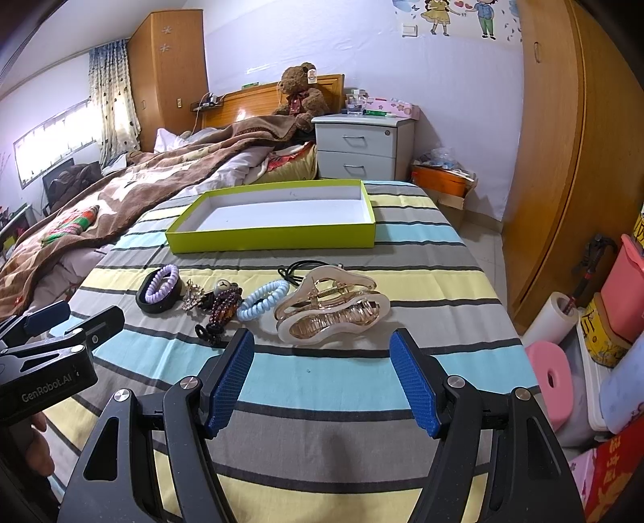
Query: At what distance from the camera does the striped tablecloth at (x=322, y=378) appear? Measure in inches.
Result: 6.6 in
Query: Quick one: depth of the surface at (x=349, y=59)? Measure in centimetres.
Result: 110.6 cm
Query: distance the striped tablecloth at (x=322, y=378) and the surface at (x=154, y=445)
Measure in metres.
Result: 0.142 m
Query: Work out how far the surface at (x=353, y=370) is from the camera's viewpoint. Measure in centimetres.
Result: 17.3 cm
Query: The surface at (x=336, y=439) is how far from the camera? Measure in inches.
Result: 5.2 in
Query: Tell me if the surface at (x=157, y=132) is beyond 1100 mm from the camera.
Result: Yes
